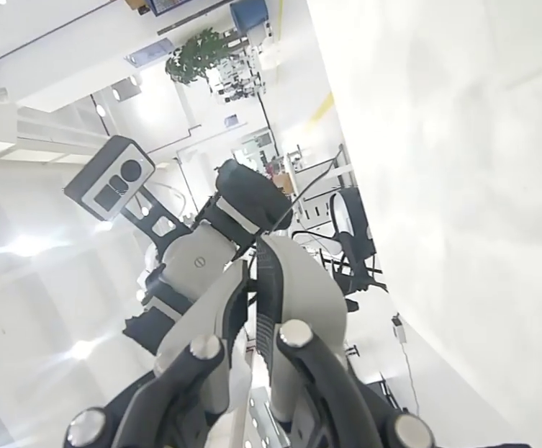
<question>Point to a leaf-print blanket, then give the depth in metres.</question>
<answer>I can't see the leaf-print blanket here.</answer>
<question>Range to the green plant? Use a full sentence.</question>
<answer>The estimated depth of the green plant from the camera is 5.47 m.</answer>
